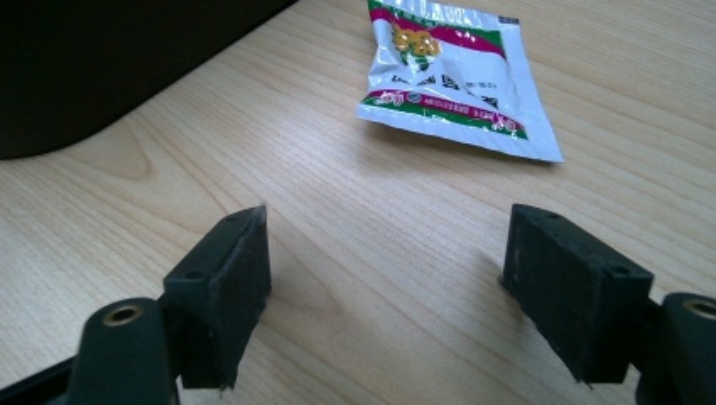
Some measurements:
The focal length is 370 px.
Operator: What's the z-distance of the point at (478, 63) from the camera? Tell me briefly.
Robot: Approximately 0.145 m.
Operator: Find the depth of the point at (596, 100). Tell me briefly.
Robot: Maybe 0.143 m.
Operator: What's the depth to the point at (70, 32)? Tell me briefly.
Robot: Close to 0.108 m.
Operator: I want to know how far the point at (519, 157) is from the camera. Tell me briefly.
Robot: Around 0.129 m.
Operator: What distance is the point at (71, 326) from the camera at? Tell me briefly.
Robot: Looks like 0.098 m.
